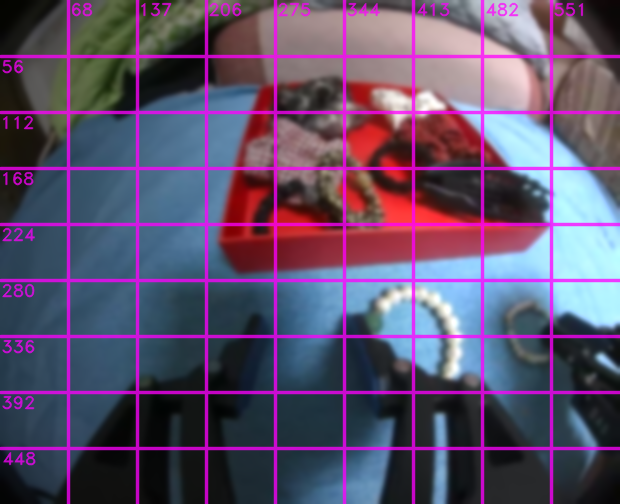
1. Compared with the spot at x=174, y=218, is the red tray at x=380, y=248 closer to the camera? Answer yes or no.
yes
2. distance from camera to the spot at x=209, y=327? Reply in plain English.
The depth of the spot at x=209, y=327 is 12.3 cm.
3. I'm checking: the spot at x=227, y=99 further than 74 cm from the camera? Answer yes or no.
no
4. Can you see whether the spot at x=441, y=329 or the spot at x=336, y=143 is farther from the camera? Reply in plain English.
Depth comparison of the spot at x=441, y=329 and the spot at x=336, y=143: the farther is the spot at x=336, y=143.
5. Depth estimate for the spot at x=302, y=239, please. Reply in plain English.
From the lens, the spot at x=302, y=239 is about 11.5 cm away.
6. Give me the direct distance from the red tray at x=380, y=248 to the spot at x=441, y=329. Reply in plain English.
The direct distance between the red tray at x=380, y=248 and the spot at x=441, y=329 works out to 6.1 cm.
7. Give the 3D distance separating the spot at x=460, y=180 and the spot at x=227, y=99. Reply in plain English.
The segment joining the spot at x=460, y=180 and the spot at x=227, y=99 has a length of 35.2 cm.
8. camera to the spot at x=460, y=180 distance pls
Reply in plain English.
The spot at x=460, y=180 lies at roughly 14.1 cm from the camera.
